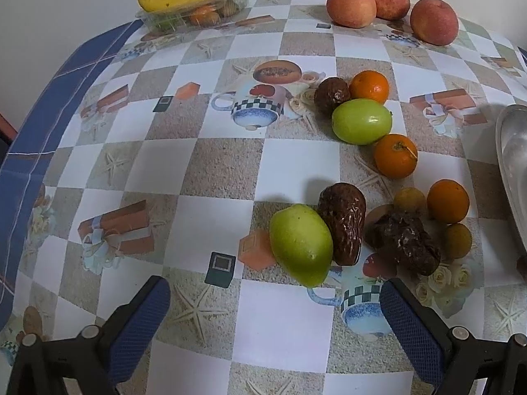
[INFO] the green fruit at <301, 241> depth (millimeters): 146
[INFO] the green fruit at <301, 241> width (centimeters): 3.7
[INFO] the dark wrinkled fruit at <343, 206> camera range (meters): 0.159
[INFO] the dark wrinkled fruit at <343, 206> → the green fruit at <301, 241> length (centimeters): 3.7
